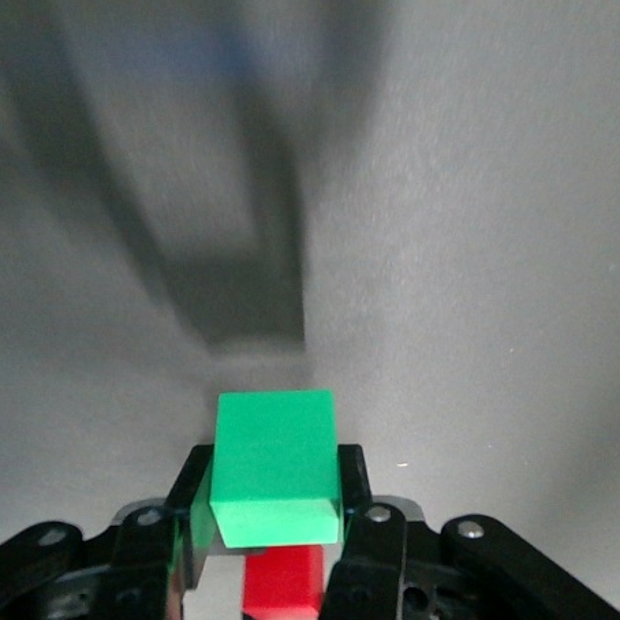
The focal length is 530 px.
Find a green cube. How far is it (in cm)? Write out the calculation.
Location: (275, 486)
Opposite edges: (275, 392), (275, 545)
Span in the image = 545 - 392 = 153 px
Physical span ~ 4.4 cm
Distance from the camera = focal length * physical span / span in the image = 530 * 4.4 / 153 = 15.2 cm
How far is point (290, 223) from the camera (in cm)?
15.9
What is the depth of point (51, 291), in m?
0.172
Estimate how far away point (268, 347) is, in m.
0.198
